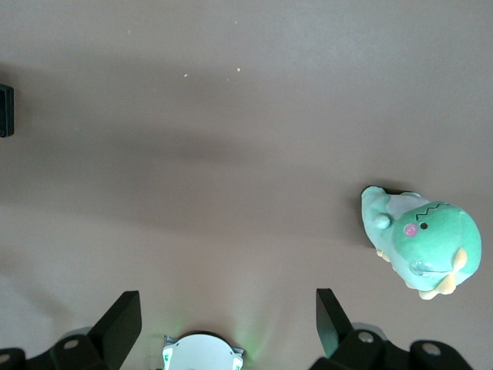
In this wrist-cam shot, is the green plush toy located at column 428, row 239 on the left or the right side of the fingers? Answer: right
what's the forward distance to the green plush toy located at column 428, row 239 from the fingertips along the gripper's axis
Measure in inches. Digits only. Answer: 7.9
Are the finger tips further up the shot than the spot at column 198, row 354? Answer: yes
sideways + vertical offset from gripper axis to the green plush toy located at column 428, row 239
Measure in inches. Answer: right 9.3, down 1.2
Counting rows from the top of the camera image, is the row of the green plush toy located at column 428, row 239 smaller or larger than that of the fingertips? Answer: smaller
